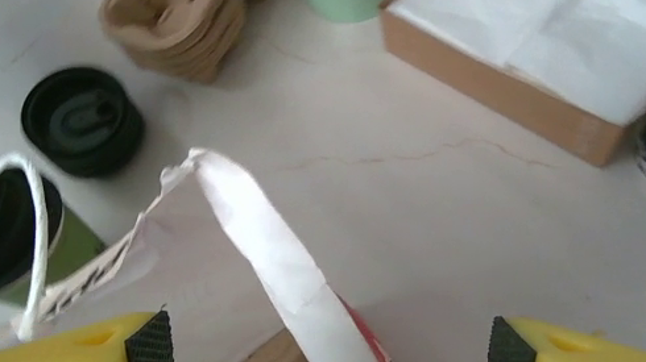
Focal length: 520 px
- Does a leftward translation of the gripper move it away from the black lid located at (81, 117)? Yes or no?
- No.
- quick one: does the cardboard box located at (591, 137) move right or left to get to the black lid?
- Left.
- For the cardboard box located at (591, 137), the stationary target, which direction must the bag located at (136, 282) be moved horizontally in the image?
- Right.
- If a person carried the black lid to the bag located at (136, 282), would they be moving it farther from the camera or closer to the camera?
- Closer.
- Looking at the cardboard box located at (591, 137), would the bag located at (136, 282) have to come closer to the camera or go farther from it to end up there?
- Farther.
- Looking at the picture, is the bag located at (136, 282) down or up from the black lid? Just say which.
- Down.
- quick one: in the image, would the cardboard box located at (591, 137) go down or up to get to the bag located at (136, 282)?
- Down.
